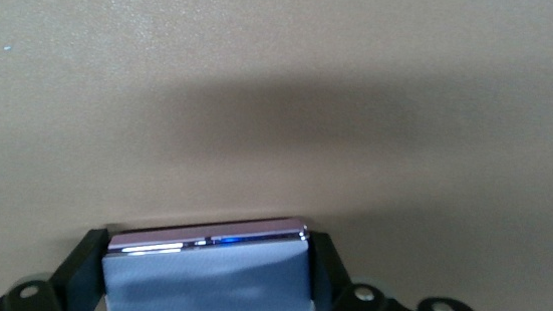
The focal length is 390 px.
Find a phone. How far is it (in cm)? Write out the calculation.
Location: (214, 283)
Edges: (106, 293), (309, 279)
Size in the image = √((309 - 106)² + (293 - 279)²) = 203 px
True size ≈ 7.0 cm
Depth = focal length · true size / size in the image = 390 · 7.0 / 203 = 13.4 cm
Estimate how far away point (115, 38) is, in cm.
14.5
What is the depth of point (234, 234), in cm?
13.8
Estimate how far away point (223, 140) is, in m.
0.147
